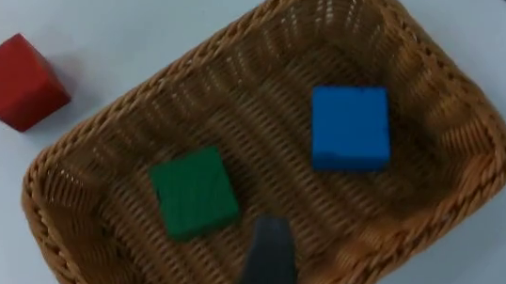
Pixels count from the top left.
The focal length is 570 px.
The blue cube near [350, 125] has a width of 49 mm.
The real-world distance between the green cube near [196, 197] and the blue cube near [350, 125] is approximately 113 mm.
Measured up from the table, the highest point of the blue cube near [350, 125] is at 64 mm.
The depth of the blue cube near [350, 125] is 382 mm.
